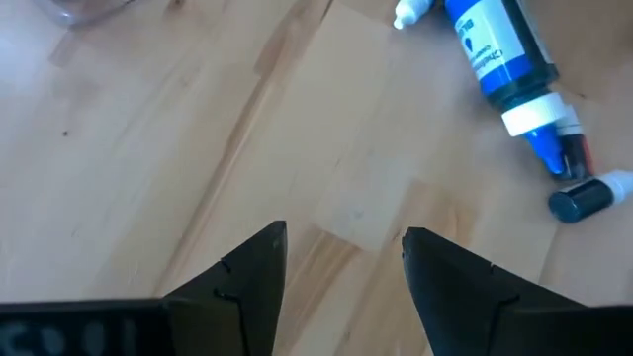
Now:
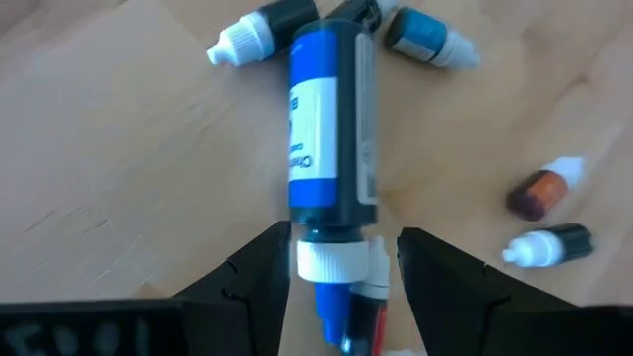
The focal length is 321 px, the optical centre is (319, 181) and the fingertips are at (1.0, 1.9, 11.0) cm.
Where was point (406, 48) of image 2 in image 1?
out of view
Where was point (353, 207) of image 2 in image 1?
[542, 66]
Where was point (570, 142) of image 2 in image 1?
out of view
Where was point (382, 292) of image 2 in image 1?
[577, 129]
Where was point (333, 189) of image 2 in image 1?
[524, 61]
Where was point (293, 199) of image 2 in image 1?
[488, 87]
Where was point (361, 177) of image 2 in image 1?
[541, 47]
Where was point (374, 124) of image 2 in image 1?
[530, 13]
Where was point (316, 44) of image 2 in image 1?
out of view
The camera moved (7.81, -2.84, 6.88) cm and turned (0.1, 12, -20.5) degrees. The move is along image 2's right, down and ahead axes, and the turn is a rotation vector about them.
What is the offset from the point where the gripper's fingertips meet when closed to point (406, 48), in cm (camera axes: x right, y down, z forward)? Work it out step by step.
In image 1: out of view, so can't triangulate
Estimated depth ≈ 15.2 cm
Right of the camera = (x − centre x) × depth ÷ focal length = (406 − 319) × 15.2 ÷ 321 = 4.1 cm
Down from the camera = (y − centre y) × depth ÷ focal length = (48 − 181) × 15.2 ÷ 321 = -6.3 cm
From the fingertips = (right, down, depth) − fingertips = (4.1, -6.3, 15.2) − (1.0, 1.9, 11.0) = (3.1, -8.2, 4.2) cm
Would closing now pinch that exact spot? no
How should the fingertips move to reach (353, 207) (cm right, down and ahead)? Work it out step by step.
In image 1: (542, 66)
Lens distortion: small
Corrected for the turn = (542, 66) rotated by (-0.1, -12, 20.5) degrees = (477, 144)
Disparity in x = 477 − 353 = 124 px
Pixels from centre = 477 − 319 = 158 px
Depth = (focal length × move right − pixels from centre × move ahead) ÷ disparity = (321 × 7.81 − 158 × 6.88) ÷ 124 = (2507.01 − 1087.04) ÷ 124 = 1419.97 ÷ 124 = 11.5 cm
Right of the camera = (x − centre x) × depth ÷ focal length = (353 − 319) × 11.5 ÷ 321 = 1.2 cm
Down from the camera = (y − centre y) × depth ÷ focal length = (207 − 181) × 11.5 ÷ 321 = 0.9 cm
From the fingertips = (right, down, depth) − fingertips = (1.2, 0.9, 11.5) − (1.0, 1.9, 11.0) = (0.2, -1.0, 0.5) cm
Would closing now pinch that exact spot? maybe
